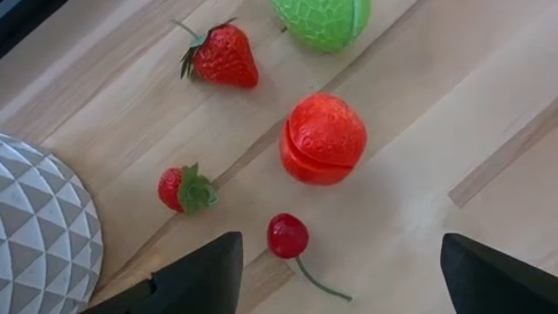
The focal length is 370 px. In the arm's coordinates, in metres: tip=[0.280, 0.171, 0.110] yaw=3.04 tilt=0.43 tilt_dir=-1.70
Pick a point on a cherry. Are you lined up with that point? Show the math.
Cherry: pixel (288, 236)
Spot straight below the gripper: (326, 231)
Error right in the picture ≈ -0.021 m
Error up in the picture ≈ -0.002 m
Picture right, in the arm's axes = (cos(yaw), sin(yaw)) = (cos(3.04), sin(3.04)) = (-0.995, 0.101)
Picture up, in the arm's axes = (-sin(yaw), cos(yaw)) = (-0.101, -0.995)
Move = error right × picture right + error up × picture up = -0.021 × (-0.995, 0.101) + (-0.002) × (-0.101, -0.995) = (0.021, 0.000) m
Goal = tip + move = (0.280, 0.171) + (0.021, 0.000) = (0.301, 0.171) m
Distance to move = √(0.021² + 0.000²) = 0.021 m
Lined up (within 0.02 m)? 0.021 ≥ 0.02, so no
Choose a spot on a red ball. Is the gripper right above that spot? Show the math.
Red ball: pixel (324, 140)
Spot straight below the gripper: (326, 231)
Error right in the picture ≈ -0.002 m
Error up in the picture ≈ 0.044 m
Picture right, in the arm's axes = (cos(yaw), sin(yaw)) = (cos(3.04), sin(3.04)) = (-0.995, 0.101)
Picture up, in the arm's axes = (-sin(yaw), cos(yaw)) = (-0.101, -0.995)
Move = error right × picture right + error up × picture up = -0.002 × (-0.995, 0.101) + 0.044 × (-0.101, -0.995) = (-0.002, -0.044) m
Goal = tip + move = (0.280, 0.171) + (-0.002, -0.044) = (0.278, 0.127) m
Distance to move = √((-0.002)² + (-0.044)²) = 0.044 m
Lined up (within 0.02 m)? 0.044 ≥ 0.02, so no
